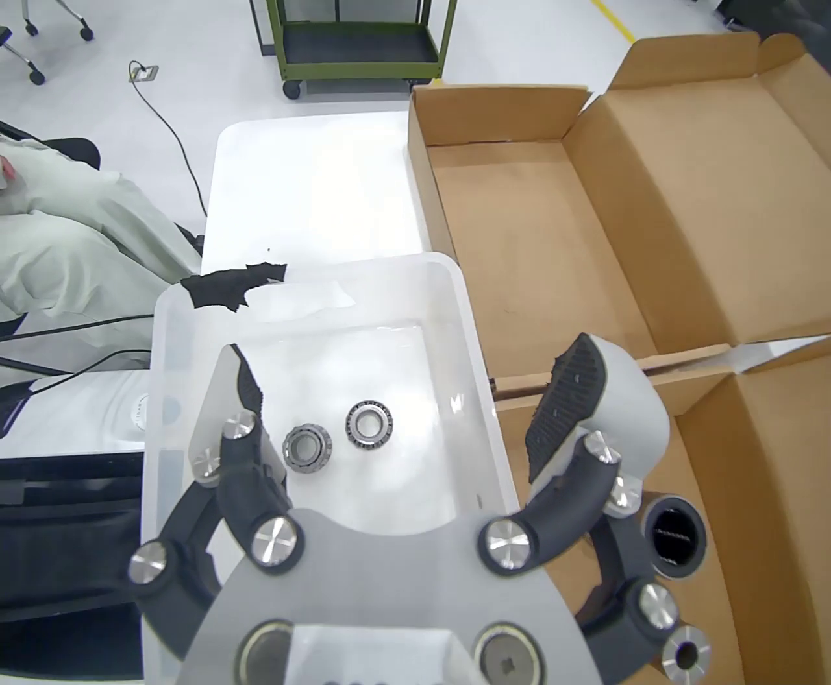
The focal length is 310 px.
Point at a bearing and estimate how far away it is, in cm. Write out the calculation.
Position in the image: (306, 449)
Edges: (282, 448), (332, 448)
Span in pixels = 332 - 282 = 50 px
Physical span ≈ 3.8 cm
Depth = focal length * physical span / span in pixels = 310 * 3.8 / 50 = 23.6 cm
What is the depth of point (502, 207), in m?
0.341
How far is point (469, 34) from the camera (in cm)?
145.3
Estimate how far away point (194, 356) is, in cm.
22.2
